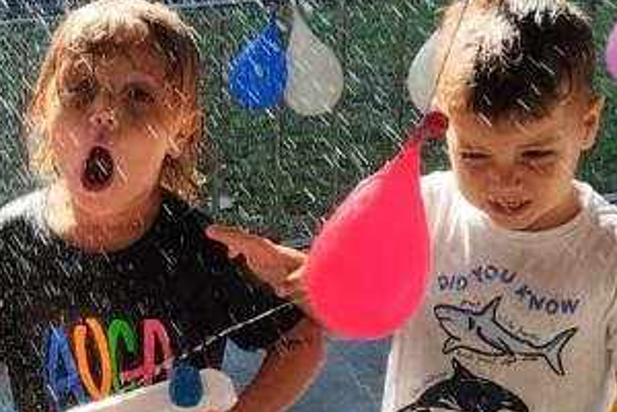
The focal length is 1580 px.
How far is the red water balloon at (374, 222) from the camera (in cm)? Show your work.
Edges: (427, 113), (404, 324)
Actual size ≈ 32.8 cm
Size in the image = √((427 − 404)² + (324 − 113)²) = 212 px
Distance = focal length × actual size ÷ size in the image = 1580 × 32.8 ÷ 212 = 244.5 cm
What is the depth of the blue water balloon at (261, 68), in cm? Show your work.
Edges: (271, 17), (270, 108)
Actual size ≈ 31.3 cm
Size in the image = √((271 − 270)² + (108 − 17)²) = 91 px
Distance = focal length × actual size ÷ size in the image = 1580 × 31.3 ÷ 91 = 543.5 cm
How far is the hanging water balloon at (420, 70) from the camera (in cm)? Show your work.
Edges: (437, 29), (420, 111)
Actual size ≈ 27.3 cm
Size in the image = √((437 − 420)² + (111 − 29)²) = 84 px
Distance = focal length × actual size ÷ size in the image = 1580 × 27.3 ÷ 84 = 513.5 cm
